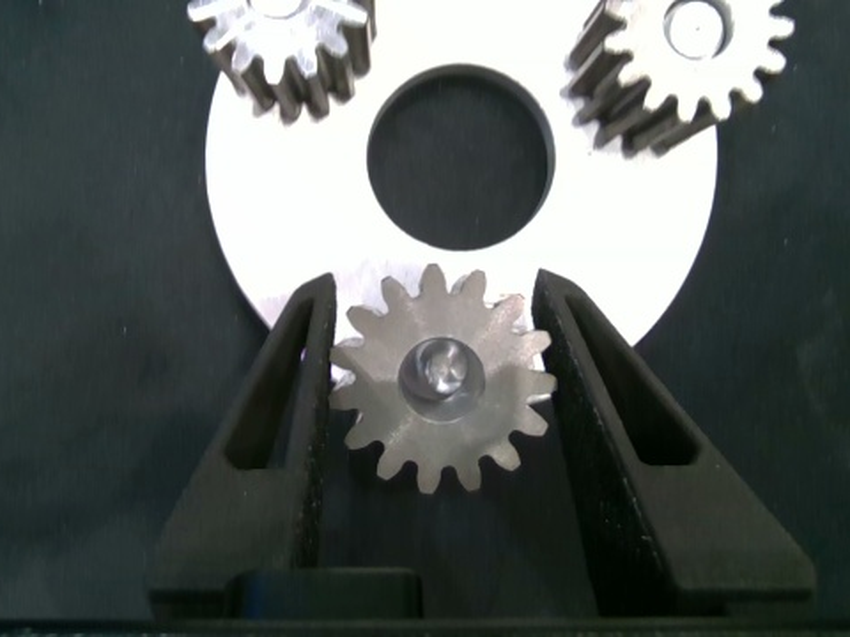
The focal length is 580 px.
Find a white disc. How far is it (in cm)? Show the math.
Position in the image: (613, 232)
Edges: (207, 169), (716, 172)
Size in pixels = √((716 - 207)² + (172 - 169)²) = 509 px
Physical size ≈ 13.6 cm
Depth = focal length · physical size / size in pixels = 580 · 13.6 / 509 = 15.5 cm
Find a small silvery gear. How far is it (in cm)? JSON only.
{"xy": [287, 46], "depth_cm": 12.6}
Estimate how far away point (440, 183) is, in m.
0.16
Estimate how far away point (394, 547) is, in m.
0.16
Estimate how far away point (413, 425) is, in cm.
10.1
